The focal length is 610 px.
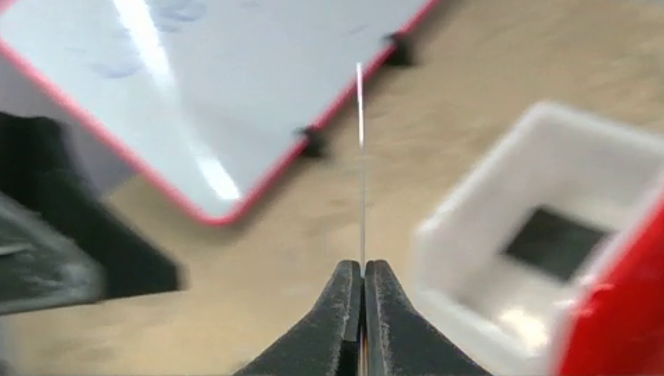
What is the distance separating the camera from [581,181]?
0.46 metres

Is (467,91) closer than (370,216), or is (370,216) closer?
(370,216)

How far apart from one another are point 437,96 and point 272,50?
0.18 m

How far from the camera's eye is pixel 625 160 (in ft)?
1.35

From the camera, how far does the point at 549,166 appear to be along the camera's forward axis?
1.521 feet

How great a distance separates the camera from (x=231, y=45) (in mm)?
622

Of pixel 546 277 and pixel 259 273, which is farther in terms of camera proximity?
pixel 259 273

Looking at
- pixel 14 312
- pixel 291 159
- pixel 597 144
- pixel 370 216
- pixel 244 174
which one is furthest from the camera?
pixel 291 159

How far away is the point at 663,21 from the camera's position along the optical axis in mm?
563

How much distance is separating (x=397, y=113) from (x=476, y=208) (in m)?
0.22

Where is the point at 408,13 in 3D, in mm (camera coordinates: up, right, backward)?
(194, 86, -674)

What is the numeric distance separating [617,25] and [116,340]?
564 millimetres

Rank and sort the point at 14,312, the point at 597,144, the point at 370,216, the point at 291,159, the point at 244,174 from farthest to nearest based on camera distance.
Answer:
the point at 291,159 → the point at 244,174 → the point at 370,216 → the point at 597,144 → the point at 14,312

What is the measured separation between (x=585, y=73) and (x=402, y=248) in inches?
9.65

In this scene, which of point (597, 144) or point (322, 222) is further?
point (322, 222)

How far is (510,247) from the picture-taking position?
0.46 m

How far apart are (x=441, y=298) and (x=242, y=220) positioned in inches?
10.38

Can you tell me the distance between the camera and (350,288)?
0.12 m

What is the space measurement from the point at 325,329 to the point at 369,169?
0.49 meters

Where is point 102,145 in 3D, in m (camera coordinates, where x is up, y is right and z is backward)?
(0.051, -0.277, -0.751)

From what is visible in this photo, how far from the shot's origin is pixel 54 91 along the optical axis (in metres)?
0.58

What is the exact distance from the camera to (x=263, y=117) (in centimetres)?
61.1

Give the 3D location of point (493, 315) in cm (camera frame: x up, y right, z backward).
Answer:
(-9.1, 11.6, -42.3)
